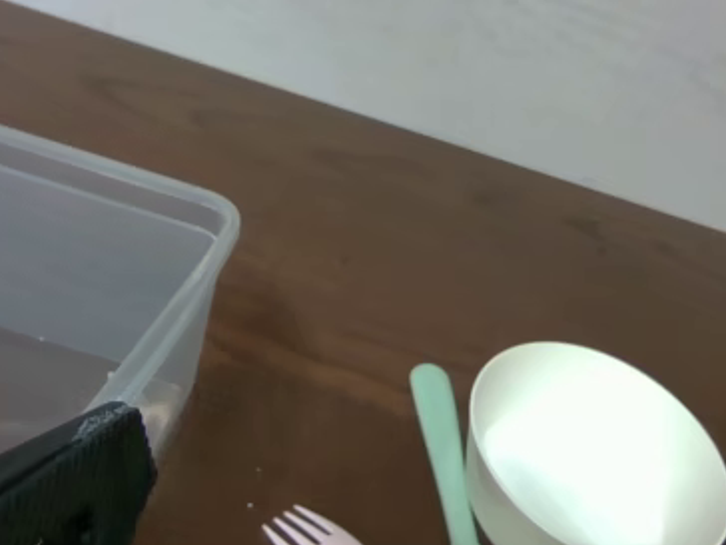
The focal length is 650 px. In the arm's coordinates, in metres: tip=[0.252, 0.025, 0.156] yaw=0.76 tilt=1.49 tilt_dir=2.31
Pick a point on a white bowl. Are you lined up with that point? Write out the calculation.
White bowl: at (599, 480)
Where the gripper would land if it went straight down: below the picture
Gap right in the picture ≈ 0.116 m
Gap up in the picture ≈ 0.159 m
Picture right, in the arm's axes = (cos(yaw), sin(yaw)) = (cos(0.76), sin(0.76)) = (0.725, 0.689)
Picture up, in the arm's axes = (-sin(yaw), cos(yaw)) = (-0.689, 0.725)
Move = gap right × picture right + gap up × picture up = 0.116 × (0.725, 0.689) + 0.159 × (-0.689, 0.725) = (-0.025, 0.195) m
New position = tip + move = (0.252, 0.025) + (-0.025, 0.195) = (0.227, 0.220) m
Distance to move = √((-0.025)² + 0.195²) = 0.197 m
Lined up (within 0.02 m)? 0.197 ≥ 0.02, so no
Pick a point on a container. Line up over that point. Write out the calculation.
Container: at (22, 258)
Where the gripper would land if it went straight down: below the picture
Gap right in the picture ≈ -0.169 m
Gap up in the picture ≈ 0.175 m
Picture right, in the arm's axes = (cos(yaw), sin(yaw)) = (cos(0.76), sin(0.76)) = (0.725, 0.689)
Picture up, in the arm's axes = (-sin(yaw), cos(yaw)) = (-0.689, 0.725)
Move = gap right × picture right + gap up × picture up = -0.169 × (0.725, 0.689) + 0.175 × (-0.689, 0.725) = (-0.243, 0.010) m
New position = tip + move = (0.252, 0.025) + (-0.243, 0.010) = (0.009, 0.035) m
Distance to move = √((-0.243)² + 0.010²) = 0.243 m
Lined up before moving (within 0.02 m)? 0.243 ≥ 0.02, so no
